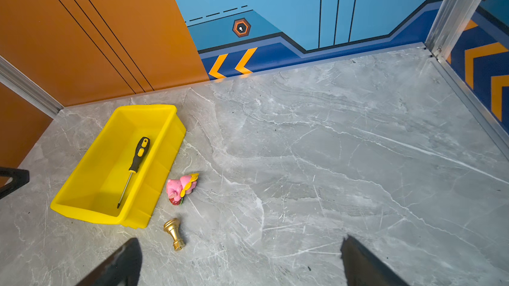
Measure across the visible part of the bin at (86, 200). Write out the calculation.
Physical size ≈ 24.4 cm
Opposite edges: (95, 223), (147, 105)
Size in the image = √((147 - 95)² + (223 - 105)²) = 129 px
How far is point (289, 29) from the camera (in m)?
0.502
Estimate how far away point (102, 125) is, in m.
0.611
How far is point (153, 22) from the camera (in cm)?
51.0
